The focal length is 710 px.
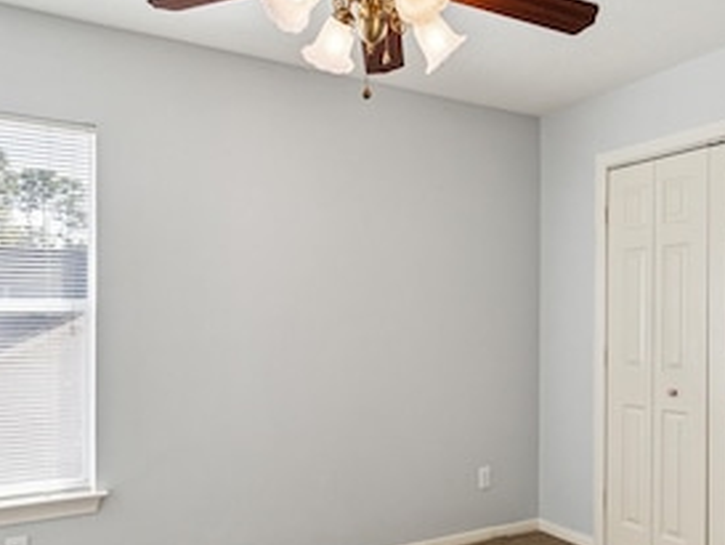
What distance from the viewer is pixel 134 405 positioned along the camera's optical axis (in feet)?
10.4

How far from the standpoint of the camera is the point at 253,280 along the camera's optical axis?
3461 millimetres

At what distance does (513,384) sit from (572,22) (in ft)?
8.51

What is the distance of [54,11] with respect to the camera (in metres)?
3.12

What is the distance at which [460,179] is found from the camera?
4055mm

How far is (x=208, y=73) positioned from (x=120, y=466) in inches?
70.0

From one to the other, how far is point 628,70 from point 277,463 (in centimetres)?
258

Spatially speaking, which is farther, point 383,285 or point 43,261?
point 383,285

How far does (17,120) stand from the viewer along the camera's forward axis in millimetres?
3055

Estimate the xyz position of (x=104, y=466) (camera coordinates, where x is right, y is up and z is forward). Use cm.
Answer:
(-106, -83, 311)

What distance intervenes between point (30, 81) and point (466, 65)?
6.17 ft

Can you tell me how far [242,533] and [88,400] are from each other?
0.93m

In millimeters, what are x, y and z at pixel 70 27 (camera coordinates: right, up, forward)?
(-1169, 988, 3181)

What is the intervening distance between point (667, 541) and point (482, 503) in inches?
41.9

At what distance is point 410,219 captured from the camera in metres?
3.89

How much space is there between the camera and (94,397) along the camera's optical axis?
3118 millimetres

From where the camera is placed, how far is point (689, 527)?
3.21 metres

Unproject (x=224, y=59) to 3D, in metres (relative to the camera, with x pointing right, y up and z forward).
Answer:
(-0.60, 0.96, 3.45)

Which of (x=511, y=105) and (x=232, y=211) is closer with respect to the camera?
(x=232, y=211)

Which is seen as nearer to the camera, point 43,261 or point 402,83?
point 43,261

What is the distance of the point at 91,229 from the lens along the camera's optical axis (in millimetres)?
3162
